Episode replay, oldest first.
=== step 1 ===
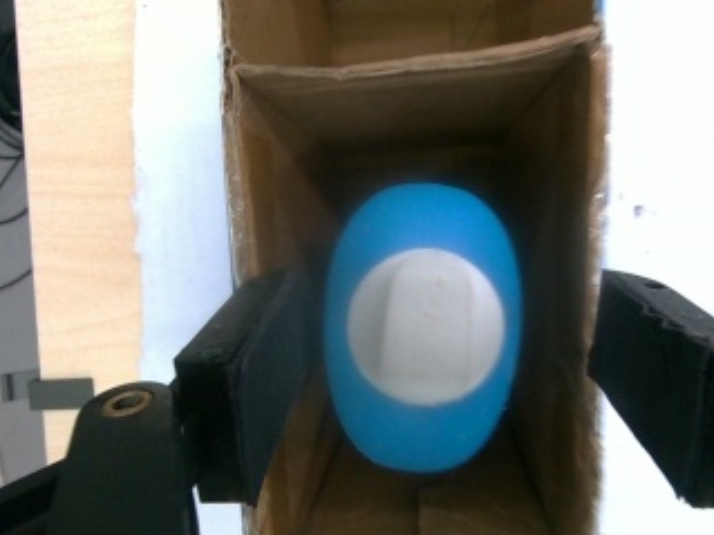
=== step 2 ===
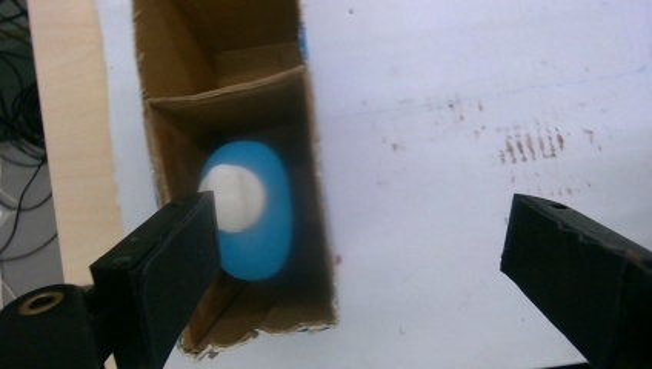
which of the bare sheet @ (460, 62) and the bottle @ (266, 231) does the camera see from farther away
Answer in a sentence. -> Depth comparison of the bare sheet @ (460, 62) and the bottle @ (266, 231): the farther is the bare sheet.
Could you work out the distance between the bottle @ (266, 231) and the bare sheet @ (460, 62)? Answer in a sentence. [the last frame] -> The straight-line distance between the bottle @ (266, 231) and the bare sheet @ (460, 62) is 30 cm.
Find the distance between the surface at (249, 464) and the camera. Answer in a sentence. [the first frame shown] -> The camera sees the surface at (249, 464) at a depth of 7 cm.
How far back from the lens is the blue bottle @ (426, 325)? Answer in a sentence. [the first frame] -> In camera coordinates, the blue bottle @ (426, 325) has a depth of 9 cm.
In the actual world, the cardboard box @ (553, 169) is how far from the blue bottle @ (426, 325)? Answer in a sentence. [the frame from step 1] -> Taking depth into account, the cardboard box @ (553, 169) and the blue bottle @ (426, 325) are 9 cm apart.
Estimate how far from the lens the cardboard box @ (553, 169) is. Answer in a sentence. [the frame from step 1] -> The cardboard box @ (553, 169) sits 15 cm from the camera.
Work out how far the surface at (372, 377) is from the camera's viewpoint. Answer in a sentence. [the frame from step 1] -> The distance from the camera to the surface at (372, 377) is 10 cm.
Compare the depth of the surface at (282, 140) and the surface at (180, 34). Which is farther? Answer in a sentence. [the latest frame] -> From the camera's viewpoint, the farther of the surface at (282, 140) and the surface at (180, 34) is the surface at (282, 140).
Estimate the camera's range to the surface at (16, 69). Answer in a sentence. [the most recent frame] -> The depth of the surface at (16, 69) is 101 cm.
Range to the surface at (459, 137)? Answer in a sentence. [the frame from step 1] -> The distance from the camera to the surface at (459, 137) is 24 cm.
